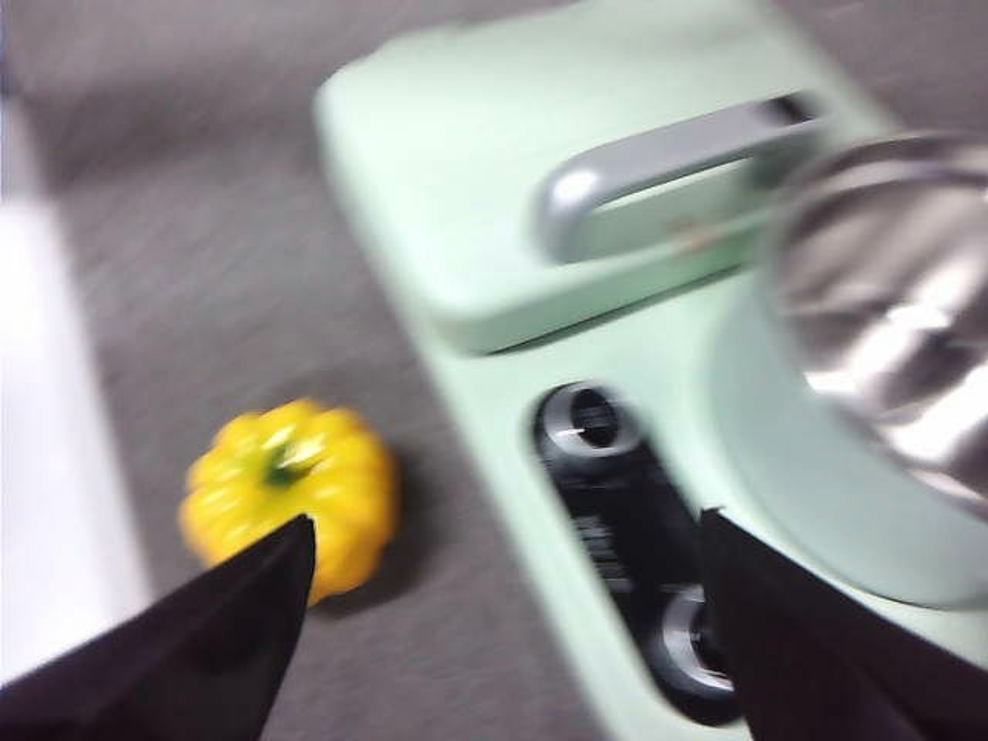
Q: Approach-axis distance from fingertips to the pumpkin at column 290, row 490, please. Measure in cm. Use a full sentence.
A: In the gripper's forward direction, the gap from the tips to the pumpkin at column 290, row 490 measures 13.1 centimetres.
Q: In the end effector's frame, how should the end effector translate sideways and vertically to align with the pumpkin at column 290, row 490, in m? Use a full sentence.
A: In the gripper's frame, pointing the fingers straight at the pumpkin at column 290, row 490 calls for a shift of 0.084 metres to the left and 0.070 metres down.
